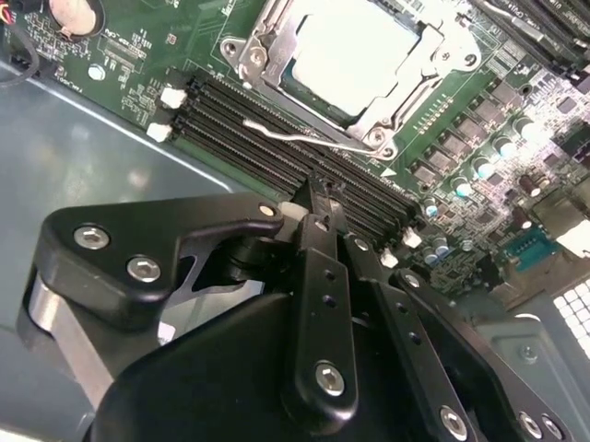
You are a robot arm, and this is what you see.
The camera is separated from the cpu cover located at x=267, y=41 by 16.1 cm.
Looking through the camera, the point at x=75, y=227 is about 7.0 cm away.
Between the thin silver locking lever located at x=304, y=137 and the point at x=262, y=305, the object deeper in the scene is the thin silver locking lever located at x=304, y=137.
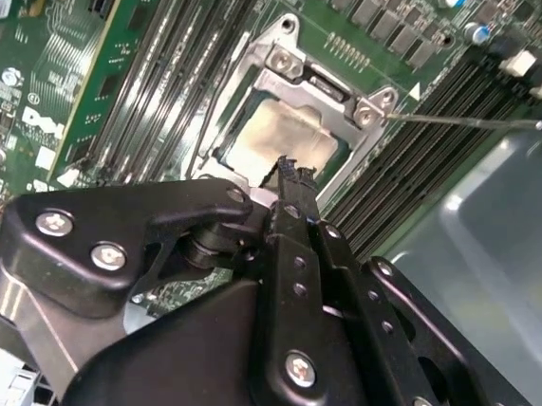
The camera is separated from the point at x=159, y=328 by 6.5 cm.
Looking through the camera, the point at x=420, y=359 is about 10.1 cm away.
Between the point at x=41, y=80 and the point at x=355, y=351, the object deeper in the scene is the point at x=41, y=80.
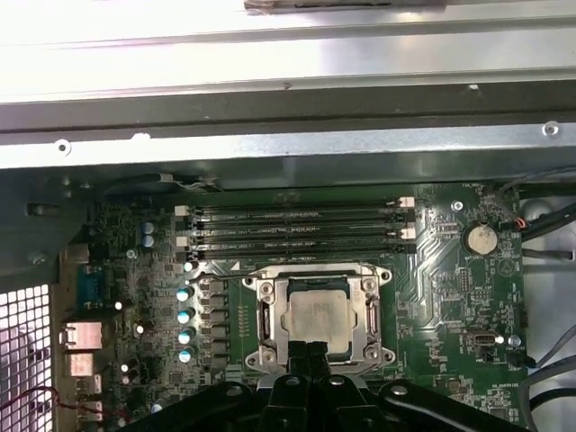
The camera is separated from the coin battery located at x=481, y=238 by 24.0 cm.
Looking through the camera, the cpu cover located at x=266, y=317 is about 24.2 cm away.
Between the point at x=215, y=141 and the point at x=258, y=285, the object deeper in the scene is the point at x=258, y=285.
